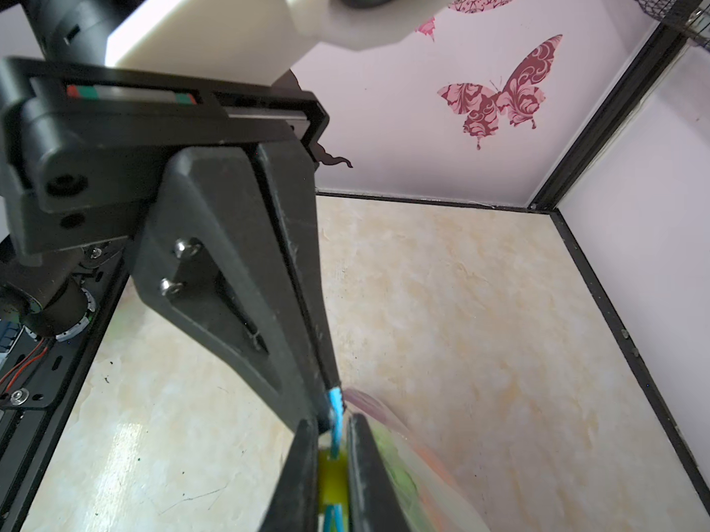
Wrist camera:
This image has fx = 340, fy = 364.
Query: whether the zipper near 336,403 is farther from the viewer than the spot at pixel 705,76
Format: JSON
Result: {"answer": false}
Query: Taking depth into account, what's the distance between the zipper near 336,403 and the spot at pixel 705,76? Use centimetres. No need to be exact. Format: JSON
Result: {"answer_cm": 65}
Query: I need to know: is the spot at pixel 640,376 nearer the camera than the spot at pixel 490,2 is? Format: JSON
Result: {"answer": false}
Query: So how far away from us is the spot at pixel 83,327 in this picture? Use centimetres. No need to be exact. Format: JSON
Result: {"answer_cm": 40}
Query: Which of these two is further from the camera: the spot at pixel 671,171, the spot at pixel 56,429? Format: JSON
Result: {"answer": "spot at pixel 671,171"}
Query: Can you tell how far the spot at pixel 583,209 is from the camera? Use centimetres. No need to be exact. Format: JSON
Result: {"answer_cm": 64}
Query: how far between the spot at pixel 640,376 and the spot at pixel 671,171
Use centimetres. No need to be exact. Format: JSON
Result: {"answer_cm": 27}
